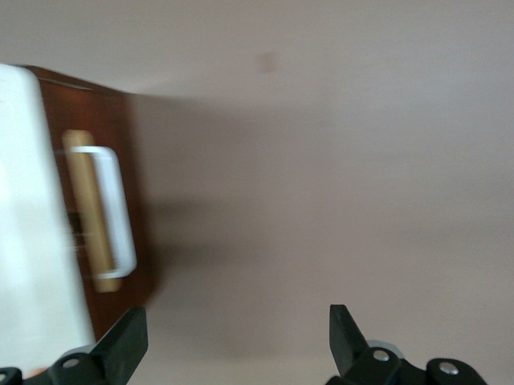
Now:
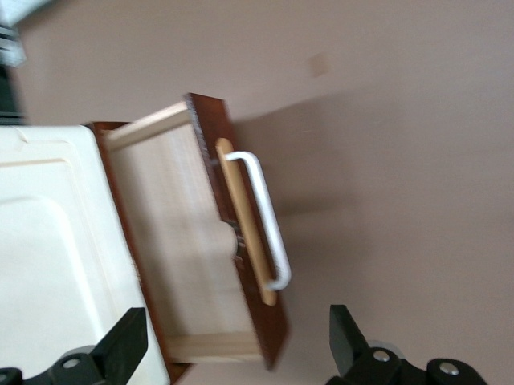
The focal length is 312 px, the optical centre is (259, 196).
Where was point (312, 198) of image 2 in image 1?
[251, 184]
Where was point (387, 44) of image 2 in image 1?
[331, 57]
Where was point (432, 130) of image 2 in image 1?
[357, 135]
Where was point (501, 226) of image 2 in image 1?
[396, 217]
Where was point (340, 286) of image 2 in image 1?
[267, 266]
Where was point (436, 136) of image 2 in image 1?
[359, 141]
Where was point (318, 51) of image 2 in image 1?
[272, 49]
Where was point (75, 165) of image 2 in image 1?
[13, 114]
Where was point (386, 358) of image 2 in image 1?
on the gripper
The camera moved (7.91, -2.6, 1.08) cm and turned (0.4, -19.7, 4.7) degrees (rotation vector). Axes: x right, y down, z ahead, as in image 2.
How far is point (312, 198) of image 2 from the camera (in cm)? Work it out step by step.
In image 1: (251, 184)
Lens distortion: small
Without the rotation = (251, 184) rotated by (-0.4, 19.7, -4.7) degrees = (361, 182)
Shift in x = 361 - 312 = 49 px
Pixels from centre = 361 - 259 = 102 px
Depth = (focal length × move right - pixels from centre × move ahead) / shift = (312 × 7.91 - 102 × 1.08) / 49 = (2467.92 - 110.16) / 49 = 2357.76 / 49 = 48.1 cm
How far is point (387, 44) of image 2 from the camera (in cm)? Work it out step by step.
In image 1: (331, 57)
Lens distortion: small
Without the rotation = (331, 57) rotated by (-0.4, 19.7, -4.7) degrees = (444, 28)
Shift in x = 444 - 387 = 57 px
Pixels from centre = 444 - 259 = 185 px
Depth = (focal length × move right - pixels from centre × move ahead) / shift = (312 × 7.91 - 185 × 1.08) / 57 = (2467.92 - 199.8) / 57 = 2268.12 / 57 = 39.8 cm
